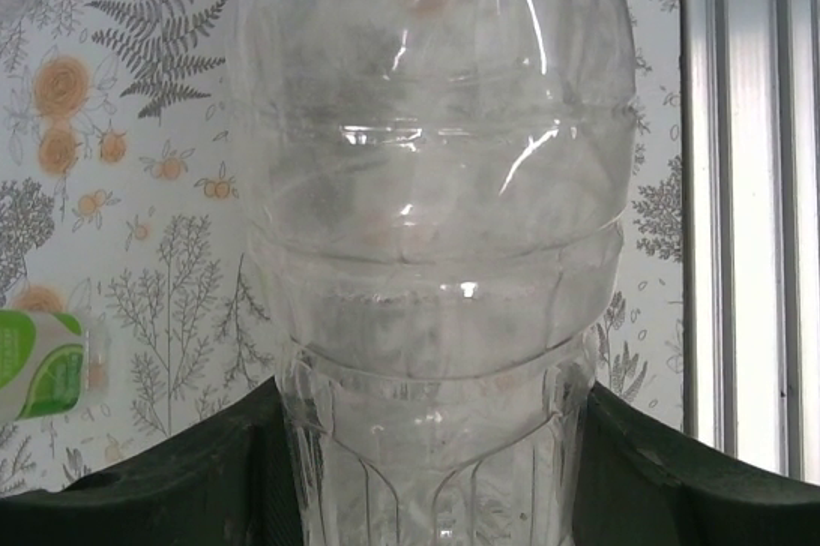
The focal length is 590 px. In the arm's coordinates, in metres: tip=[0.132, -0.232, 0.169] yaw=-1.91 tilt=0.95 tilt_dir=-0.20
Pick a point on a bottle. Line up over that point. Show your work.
Bottle: at (29, 365)
Where the gripper would land: (437, 372)
Error right in the picture ≈ -0.228 m
Error up in the picture ≈ -0.004 m
Picture right, in the arm's axes = (cos(yaw), sin(yaw)) = (cos(-1.91), sin(-1.91)) = (-0.333, -0.943)
Picture up, in the arm's axes = (-sin(yaw), cos(yaw)) = (0.943, -0.333)
Move = error right × picture right + error up × picture up = -0.228 × (-0.333, -0.943) + (-0.004) × (0.943, -0.333) = (0.072, 0.216) m
Goal = tip + move = (0.132, -0.232) + (0.072, 0.216) = (0.204, -0.016) m
Distance to move = √(0.072² + 0.216²) = 0.228 m
Lined up before moving (within 0.02 m)? 0.228 ≥ 0.02, so no
